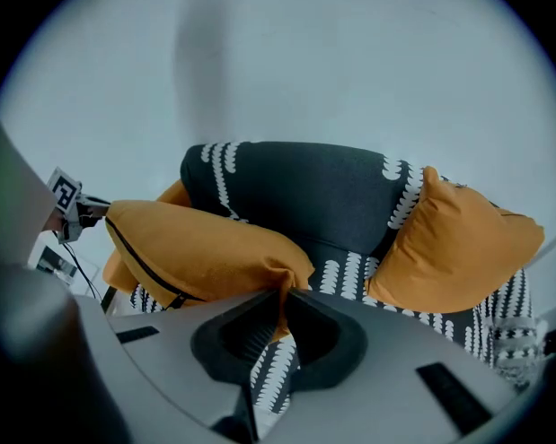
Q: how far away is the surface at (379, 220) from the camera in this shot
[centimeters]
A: roughly 30.5 cm
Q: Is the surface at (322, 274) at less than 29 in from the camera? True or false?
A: true
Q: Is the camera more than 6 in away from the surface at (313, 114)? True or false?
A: true
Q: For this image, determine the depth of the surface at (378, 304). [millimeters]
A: roughly 289 mm
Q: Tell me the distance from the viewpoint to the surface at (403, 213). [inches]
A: roughly 10.3 in
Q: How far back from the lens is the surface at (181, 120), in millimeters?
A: roughly 406 mm
